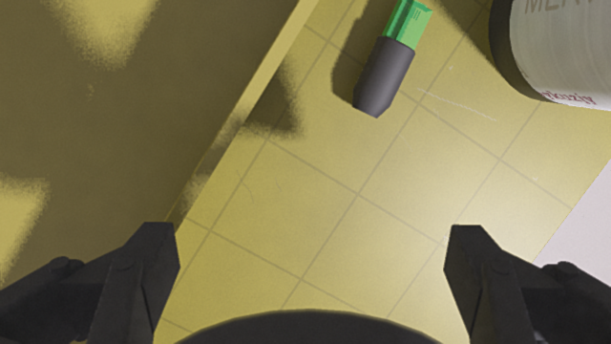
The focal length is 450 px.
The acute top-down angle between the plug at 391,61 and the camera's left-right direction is 65 deg.
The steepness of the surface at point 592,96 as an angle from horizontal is 90 deg.
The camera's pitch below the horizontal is 75 deg.
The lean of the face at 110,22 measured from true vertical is 90 deg.
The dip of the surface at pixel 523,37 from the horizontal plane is 90 deg.
